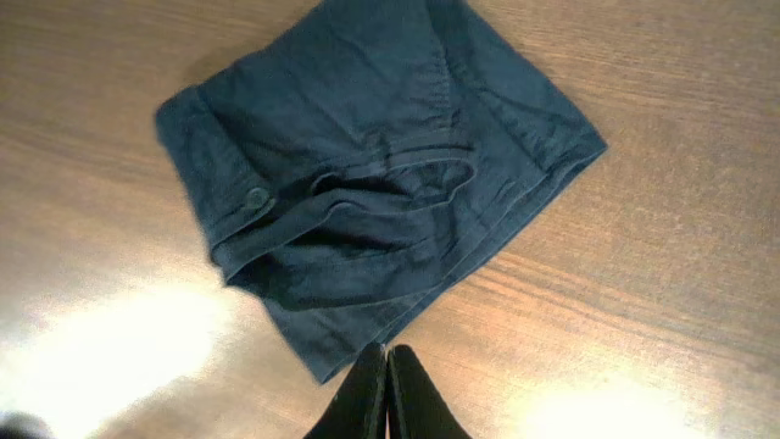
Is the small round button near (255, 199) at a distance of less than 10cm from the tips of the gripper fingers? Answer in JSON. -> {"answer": false}
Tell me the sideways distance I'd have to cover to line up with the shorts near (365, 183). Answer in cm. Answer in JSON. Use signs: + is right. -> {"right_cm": -2.0}
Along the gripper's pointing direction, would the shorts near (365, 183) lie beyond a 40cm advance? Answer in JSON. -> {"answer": false}
